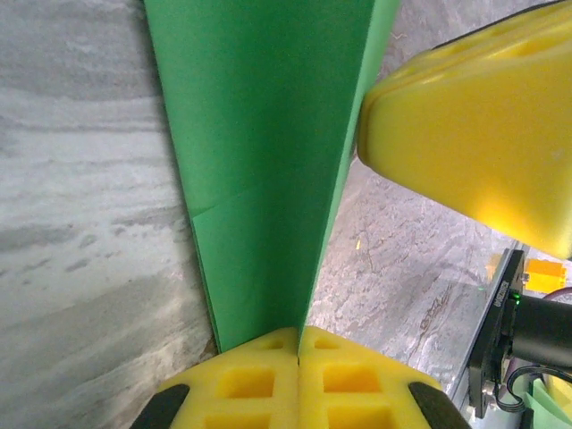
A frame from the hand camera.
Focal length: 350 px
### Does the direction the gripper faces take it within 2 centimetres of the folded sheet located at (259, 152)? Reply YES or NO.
NO

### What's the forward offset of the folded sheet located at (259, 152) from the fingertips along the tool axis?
0.6 centimetres

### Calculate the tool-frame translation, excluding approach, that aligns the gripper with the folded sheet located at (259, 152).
0.8 centimetres left; 5.1 centimetres up

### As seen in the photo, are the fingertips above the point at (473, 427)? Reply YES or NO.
YES

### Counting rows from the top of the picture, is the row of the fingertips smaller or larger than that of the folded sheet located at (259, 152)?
larger

